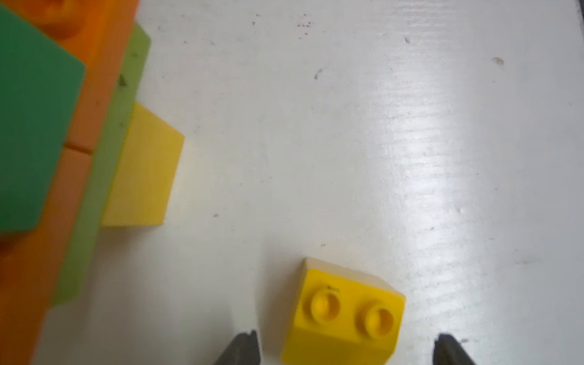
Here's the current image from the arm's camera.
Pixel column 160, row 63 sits 13.0 centimeters from the camera.
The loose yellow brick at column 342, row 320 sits 9.3 centimeters from the camera.
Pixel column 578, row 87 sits 12.8 centimeters from the camera.
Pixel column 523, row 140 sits 12.6 centimeters from the camera.
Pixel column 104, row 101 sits 7.7 centimeters from the camera.
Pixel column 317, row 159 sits 12.7 centimeters from the camera.
